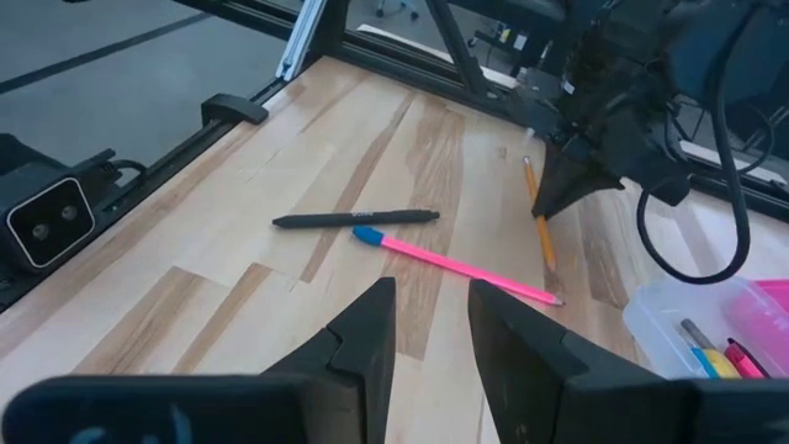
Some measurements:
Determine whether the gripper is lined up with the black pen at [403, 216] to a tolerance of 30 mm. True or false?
False.
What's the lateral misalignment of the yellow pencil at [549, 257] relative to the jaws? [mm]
Right by 130 mm.
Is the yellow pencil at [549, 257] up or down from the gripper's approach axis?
Down.
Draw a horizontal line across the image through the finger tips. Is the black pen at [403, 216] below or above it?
Above.
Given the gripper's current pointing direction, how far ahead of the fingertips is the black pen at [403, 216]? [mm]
234 mm.
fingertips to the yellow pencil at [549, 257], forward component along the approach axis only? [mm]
239 mm.
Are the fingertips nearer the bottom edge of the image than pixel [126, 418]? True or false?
False.
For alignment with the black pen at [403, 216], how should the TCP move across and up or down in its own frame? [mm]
Left by 4 mm and down by 60 mm.
